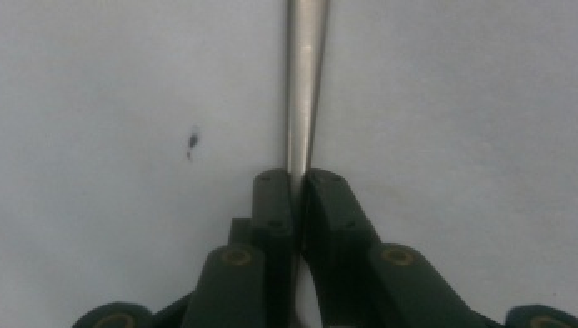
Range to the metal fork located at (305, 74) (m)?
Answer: It's roughly 0.104 m from the lens.
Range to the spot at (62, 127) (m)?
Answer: It's roughly 0.105 m from the lens.
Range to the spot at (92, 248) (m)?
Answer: It's roughly 0.109 m from the lens.
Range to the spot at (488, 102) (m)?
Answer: It's roughly 0.111 m from the lens.
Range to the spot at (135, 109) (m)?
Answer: It's roughly 0.106 m from the lens.
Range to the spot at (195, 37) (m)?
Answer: It's roughly 0.105 m from the lens.
